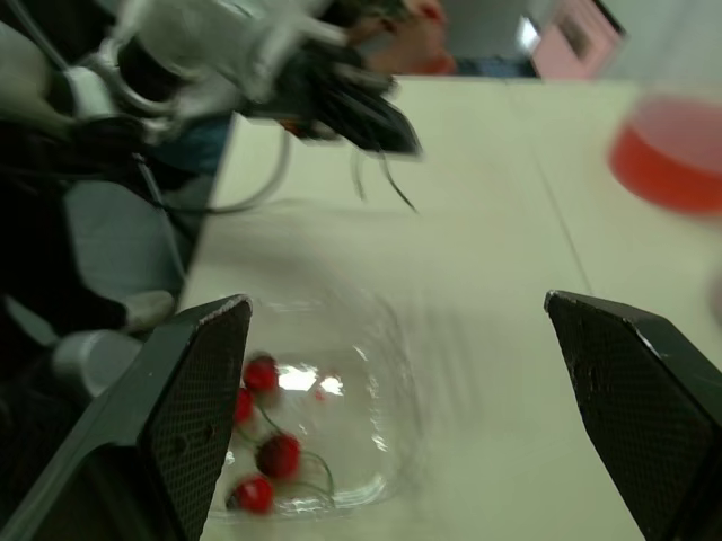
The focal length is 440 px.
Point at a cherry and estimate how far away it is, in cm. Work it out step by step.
Position in the image: (279, 453)
Opposite edges: (276, 478), (279, 433)
Span in the image = √((279 − 276)² + (478 − 433)²) = 45 px
Real span ≈ 2.9 cm
Distance from the camera = focal length × real span ÷ span in the image = 440 × 2.9 ÷ 45 = 28.4 cm
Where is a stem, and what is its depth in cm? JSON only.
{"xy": [329, 476], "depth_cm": 31.3}
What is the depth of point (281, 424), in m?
0.337
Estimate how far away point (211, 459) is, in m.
0.075
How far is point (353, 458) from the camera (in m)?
0.322
